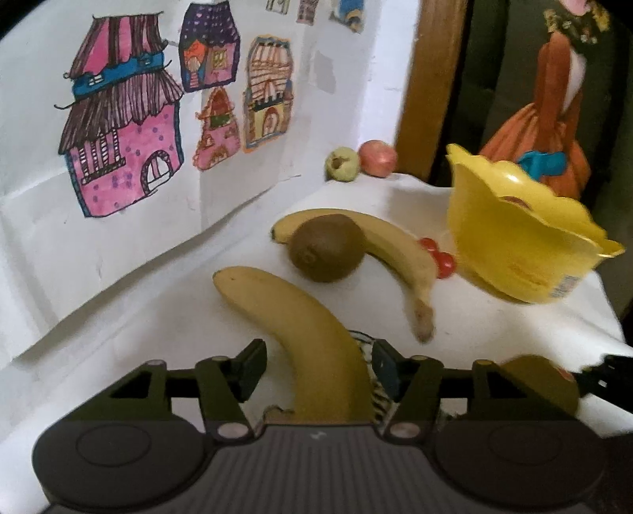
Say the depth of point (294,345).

0.140 m

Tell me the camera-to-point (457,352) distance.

0.192 m

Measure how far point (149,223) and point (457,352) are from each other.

0.224 m

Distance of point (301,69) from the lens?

0.245 m

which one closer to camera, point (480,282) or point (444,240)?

point (480,282)

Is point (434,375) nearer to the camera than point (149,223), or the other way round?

point (434,375)

